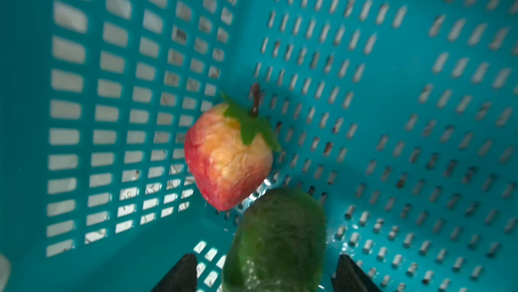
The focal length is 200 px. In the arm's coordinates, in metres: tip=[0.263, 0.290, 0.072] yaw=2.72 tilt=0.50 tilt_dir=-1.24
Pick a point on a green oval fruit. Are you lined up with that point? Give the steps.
Green oval fruit: pixel (274, 257)
Going straight down, the gripper lands at: (264, 266)
Gap right in the image ≈ 0.005 m
Gap up in the image ≈ 0.006 m
Image right, in the arm's axes = (cos(yaw), sin(yaw)) = (cos(2.72), sin(2.72)) = (-0.912, 0.409)
Image up, in the arm's axes = (-sin(yaw), cos(yaw)) = (-0.409, -0.912)
Move = gap right × image right + gap up × image up = 0.005 × (-0.912, 0.409) + 0.006 × (-0.409, -0.912) = (-0.007, -0.003) m
New position = tip + move = (0.263, 0.290) + (-0.007, -0.003) = (0.256, 0.287) m
Length of the move = √((-0.007)² + (-0.003)²) = 0.008 m
Lined up (within 0.02 m)? 0.008 < 0.02, so yes
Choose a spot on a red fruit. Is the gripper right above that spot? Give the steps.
Red fruit: pixel (228, 159)
Going straight down, the gripper lands at: (264, 266)
Gap right in the image ≈ -0.021 m
Gap up in the image ≈ 0.047 m
Image right, in the arm's axes = (cos(yaw), sin(yaw)) = (cos(2.72), sin(2.72)) = (-0.912, 0.409)
Image up, in the arm's axes = (-sin(yaw), cos(yaw)) = (-0.409, -0.912)
Move = gap right × image right + gap up × image up = -0.021 × (-0.912, 0.409) + 0.047 × (-0.409, -0.912) = (0.000, -0.051) m
New position = tip + move = (0.263, 0.290) + (0.000, -0.051) = (0.263, 0.239) m
Length of the move = √(0.000² + (-0.051)²) = 0.051 m
Lined up (within 0.02 m)? 0.051 ≥ 0.02, so no
